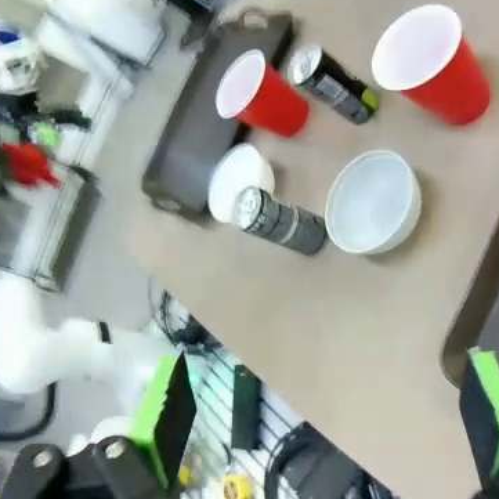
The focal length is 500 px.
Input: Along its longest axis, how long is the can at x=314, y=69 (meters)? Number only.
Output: 0.123
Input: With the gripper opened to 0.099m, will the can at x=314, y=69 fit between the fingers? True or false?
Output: true
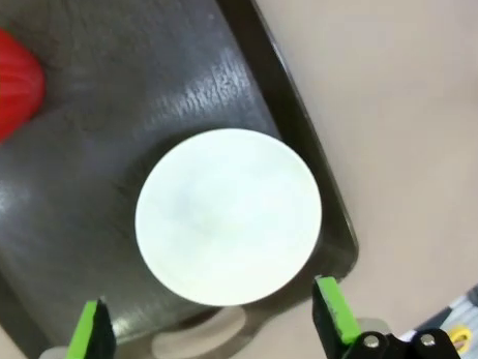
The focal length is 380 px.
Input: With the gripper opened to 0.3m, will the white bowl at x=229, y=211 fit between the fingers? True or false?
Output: true
